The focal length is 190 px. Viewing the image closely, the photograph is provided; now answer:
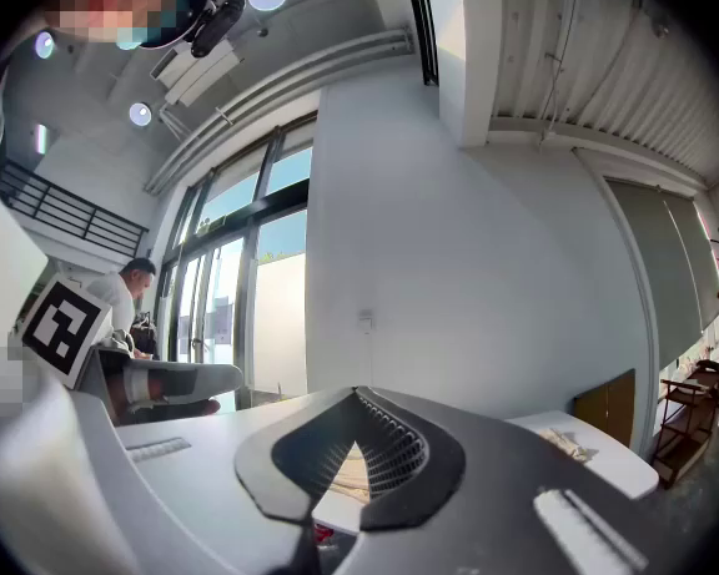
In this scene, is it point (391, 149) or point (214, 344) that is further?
point (214, 344)

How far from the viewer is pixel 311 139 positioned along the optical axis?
203.1cm

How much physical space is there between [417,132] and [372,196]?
701 millimetres

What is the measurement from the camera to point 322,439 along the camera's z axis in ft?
0.25

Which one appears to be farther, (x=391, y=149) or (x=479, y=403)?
(x=391, y=149)

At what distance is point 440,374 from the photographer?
81.0 cm

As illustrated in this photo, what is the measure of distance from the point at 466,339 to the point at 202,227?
314.0 centimetres

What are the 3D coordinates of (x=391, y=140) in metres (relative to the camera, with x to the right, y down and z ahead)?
(0.241, -1.127, 1.230)

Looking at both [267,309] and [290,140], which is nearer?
[267,309]

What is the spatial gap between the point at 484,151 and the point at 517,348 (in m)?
1.27

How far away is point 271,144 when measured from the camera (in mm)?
2165

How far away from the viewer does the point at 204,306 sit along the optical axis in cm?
180.6

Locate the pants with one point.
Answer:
(346, 469)

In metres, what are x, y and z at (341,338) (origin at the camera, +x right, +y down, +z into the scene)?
(-0.099, 0.278, 0.995)

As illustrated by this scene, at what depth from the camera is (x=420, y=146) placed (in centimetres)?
114.5

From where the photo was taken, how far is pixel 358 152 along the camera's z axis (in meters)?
1.28

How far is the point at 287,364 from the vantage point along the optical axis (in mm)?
1358

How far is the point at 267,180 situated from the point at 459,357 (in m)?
2.59
